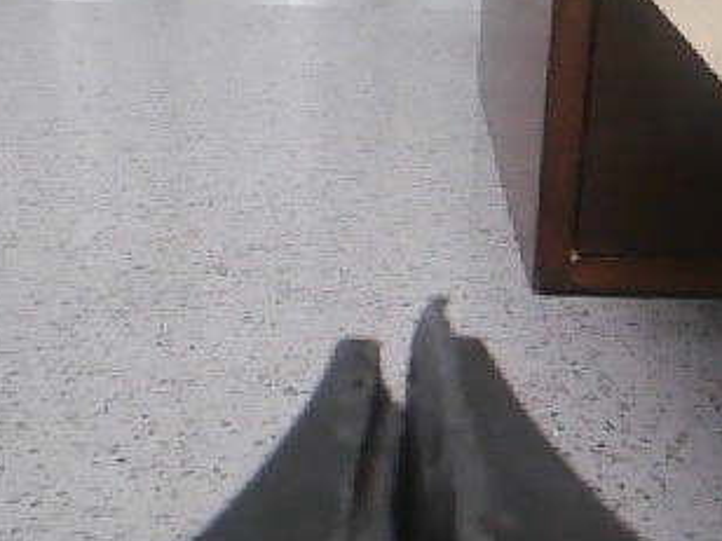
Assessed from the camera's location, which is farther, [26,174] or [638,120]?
[26,174]

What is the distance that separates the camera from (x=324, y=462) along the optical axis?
8.9cm

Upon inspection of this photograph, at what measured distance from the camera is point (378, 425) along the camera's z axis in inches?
4.08

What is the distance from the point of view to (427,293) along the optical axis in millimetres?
380

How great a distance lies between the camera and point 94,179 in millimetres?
479

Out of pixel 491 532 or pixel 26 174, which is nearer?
pixel 491 532

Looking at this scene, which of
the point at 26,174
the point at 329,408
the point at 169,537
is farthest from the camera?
the point at 26,174

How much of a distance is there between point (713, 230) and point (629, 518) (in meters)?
0.127

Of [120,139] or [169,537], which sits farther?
[120,139]

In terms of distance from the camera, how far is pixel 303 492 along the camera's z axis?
0.084 meters

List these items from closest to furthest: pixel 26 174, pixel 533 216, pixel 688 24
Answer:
pixel 688 24 < pixel 533 216 < pixel 26 174

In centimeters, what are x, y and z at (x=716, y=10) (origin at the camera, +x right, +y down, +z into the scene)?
(7.0, -5.1, 22.0)

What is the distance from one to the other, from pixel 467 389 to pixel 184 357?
0.819 ft

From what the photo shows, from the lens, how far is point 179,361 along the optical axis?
1.116 ft

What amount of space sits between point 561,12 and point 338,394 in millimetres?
258

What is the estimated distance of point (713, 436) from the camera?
0.304 meters

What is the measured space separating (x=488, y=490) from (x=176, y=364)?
0.264 meters

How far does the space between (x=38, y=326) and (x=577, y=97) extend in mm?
180

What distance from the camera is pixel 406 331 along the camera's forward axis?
357 millimetres

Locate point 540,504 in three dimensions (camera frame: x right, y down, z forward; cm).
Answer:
(1.2, 1.6, 8.1)

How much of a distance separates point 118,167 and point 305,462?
0.418 meters

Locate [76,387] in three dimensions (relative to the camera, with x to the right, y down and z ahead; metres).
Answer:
(-0.079, 0.032, 0.329)

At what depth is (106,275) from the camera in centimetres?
39.5
